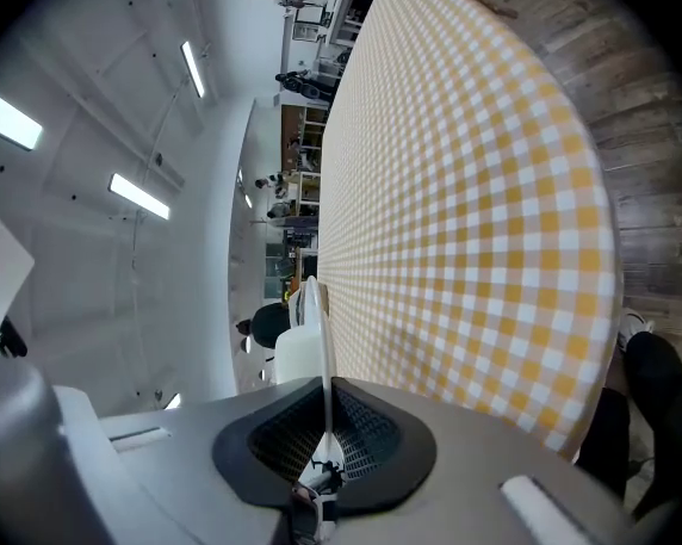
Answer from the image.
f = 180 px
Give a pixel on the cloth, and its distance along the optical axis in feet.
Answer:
(473, 193), 0.4 feet
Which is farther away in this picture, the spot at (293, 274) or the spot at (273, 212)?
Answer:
the spot at (273, 212)
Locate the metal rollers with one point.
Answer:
can't see any metal rollers
